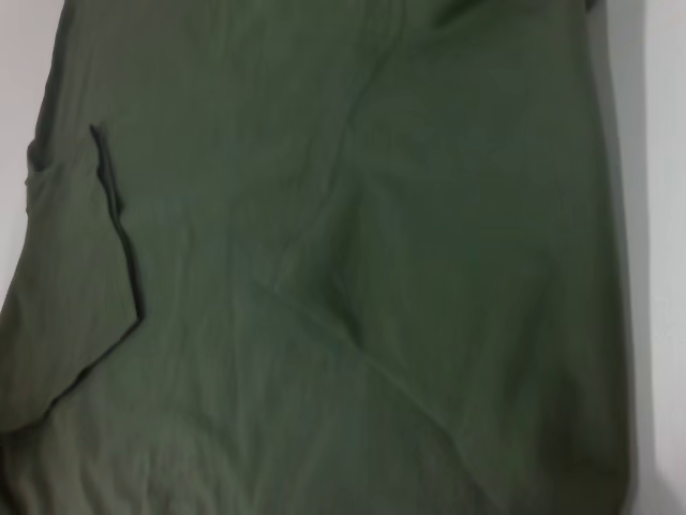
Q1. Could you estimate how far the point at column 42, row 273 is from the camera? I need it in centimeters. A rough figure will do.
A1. Approx. 49 centimeters.

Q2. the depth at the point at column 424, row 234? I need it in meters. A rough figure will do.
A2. Approx. 0.25 meters.

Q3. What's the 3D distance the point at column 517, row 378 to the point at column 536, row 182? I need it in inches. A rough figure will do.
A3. Approx. 3 inches.

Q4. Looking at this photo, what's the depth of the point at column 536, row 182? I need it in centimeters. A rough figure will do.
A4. Approx. 23 centimeters.

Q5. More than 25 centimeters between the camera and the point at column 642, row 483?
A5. Nope.

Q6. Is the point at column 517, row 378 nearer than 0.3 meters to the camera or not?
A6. Yep.

